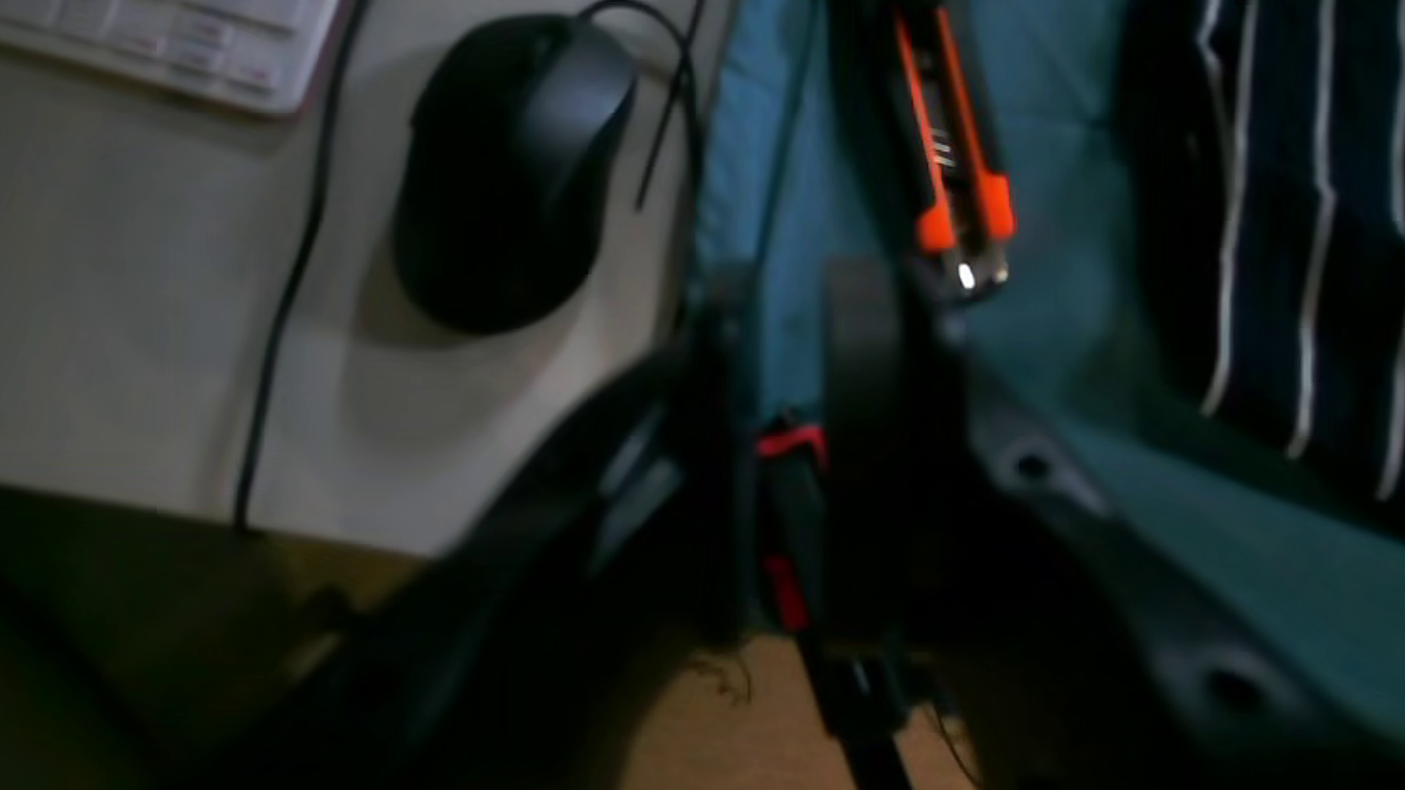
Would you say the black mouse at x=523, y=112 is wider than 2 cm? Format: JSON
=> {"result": true}
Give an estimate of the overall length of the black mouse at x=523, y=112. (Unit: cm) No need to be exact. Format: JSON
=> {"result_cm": 10}
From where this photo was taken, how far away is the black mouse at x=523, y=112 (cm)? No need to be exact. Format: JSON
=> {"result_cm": 27}
